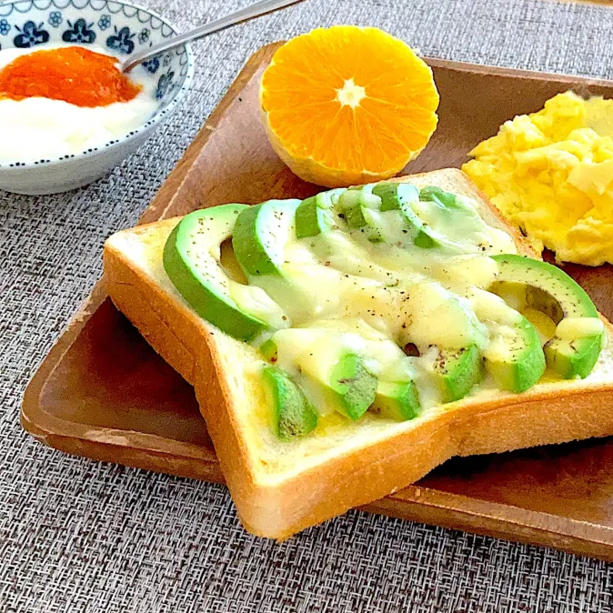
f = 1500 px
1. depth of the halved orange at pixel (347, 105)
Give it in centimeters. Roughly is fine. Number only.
56
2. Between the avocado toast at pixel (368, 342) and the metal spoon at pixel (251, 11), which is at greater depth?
metal spoon
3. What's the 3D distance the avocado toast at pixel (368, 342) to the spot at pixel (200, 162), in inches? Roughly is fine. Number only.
6
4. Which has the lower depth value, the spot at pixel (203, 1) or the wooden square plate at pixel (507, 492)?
wooden square plate at pixel (507, 492)
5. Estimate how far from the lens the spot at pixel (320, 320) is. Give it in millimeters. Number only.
467
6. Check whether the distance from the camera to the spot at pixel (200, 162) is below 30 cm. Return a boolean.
false
